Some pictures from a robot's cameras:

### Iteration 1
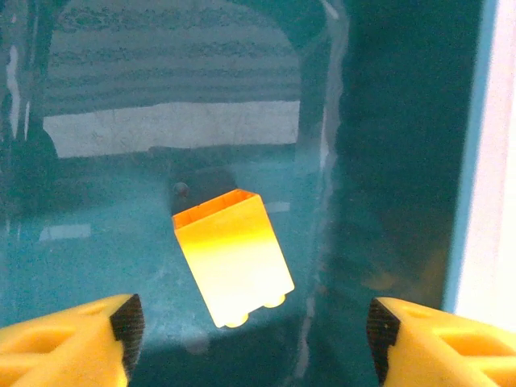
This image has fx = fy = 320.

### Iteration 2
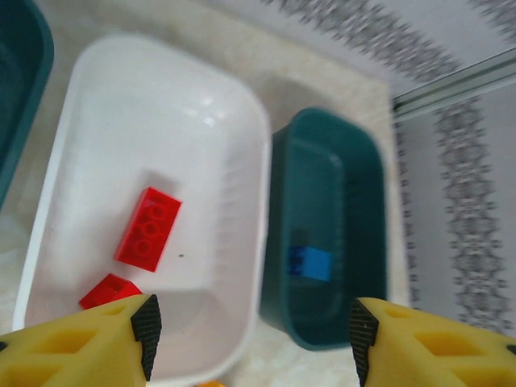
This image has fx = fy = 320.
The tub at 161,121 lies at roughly 0.301 m from the camera.
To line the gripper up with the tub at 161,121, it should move 0.089 m left and 0.004 m up.
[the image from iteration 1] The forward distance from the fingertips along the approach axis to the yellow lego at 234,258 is 0.020 m.

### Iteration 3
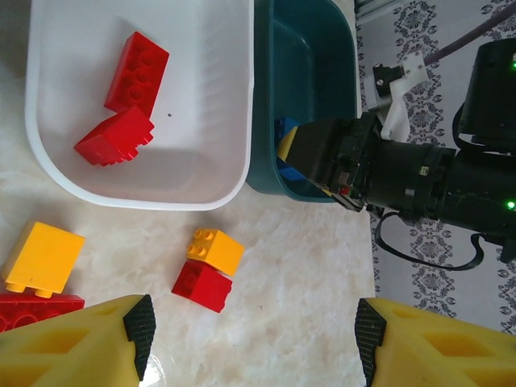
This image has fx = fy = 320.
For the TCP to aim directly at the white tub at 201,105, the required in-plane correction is 0.053 m left and 0.015 m up.
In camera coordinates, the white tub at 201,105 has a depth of 0.314 m.

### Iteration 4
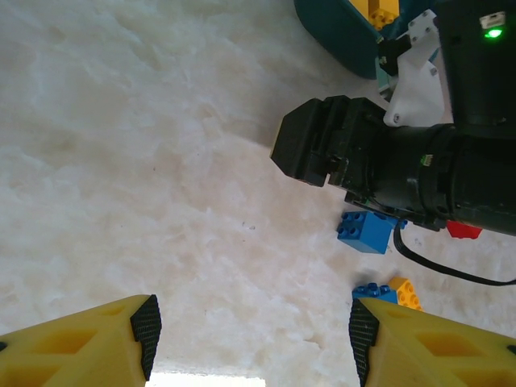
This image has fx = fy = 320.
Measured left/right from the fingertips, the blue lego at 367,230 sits 0.110 m right.
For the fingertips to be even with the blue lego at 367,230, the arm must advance 0.196 m.

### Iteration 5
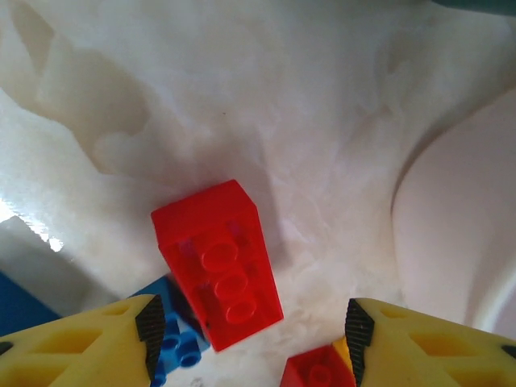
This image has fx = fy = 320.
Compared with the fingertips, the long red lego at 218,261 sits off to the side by 0.012 m left.
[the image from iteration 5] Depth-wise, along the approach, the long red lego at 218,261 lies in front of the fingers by 0.016 m.
